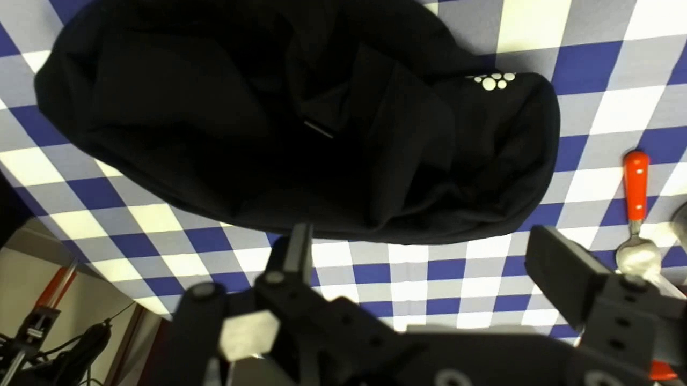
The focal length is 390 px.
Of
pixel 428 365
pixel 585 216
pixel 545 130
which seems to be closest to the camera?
pixel 428 365

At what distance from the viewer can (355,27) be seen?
0.244 meters

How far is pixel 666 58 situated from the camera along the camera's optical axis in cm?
29.9

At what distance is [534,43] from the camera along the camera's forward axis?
0.951 ft

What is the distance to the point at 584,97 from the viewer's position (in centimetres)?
31.9

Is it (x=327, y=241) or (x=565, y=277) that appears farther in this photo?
(x=327, y=241)

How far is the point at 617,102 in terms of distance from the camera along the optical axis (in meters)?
0.323

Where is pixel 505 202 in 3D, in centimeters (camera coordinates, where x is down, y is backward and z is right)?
(0.6, -28.0, 11.5)

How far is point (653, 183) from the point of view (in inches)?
14.82

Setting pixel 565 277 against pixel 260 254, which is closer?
pixel 565 277

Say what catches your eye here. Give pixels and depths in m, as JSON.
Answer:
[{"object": "red-handled spoon", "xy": [636, 184], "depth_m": 0.361}]

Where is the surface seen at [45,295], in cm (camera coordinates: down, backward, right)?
(12.7, -49.3, -37.4)

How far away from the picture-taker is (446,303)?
1.733 feet

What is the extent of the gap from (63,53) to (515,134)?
0.288m

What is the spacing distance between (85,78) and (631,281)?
0.263 m

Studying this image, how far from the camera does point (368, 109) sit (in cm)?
23.8

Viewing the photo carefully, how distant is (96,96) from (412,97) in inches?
6.96

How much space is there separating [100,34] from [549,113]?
28.5 centimetres
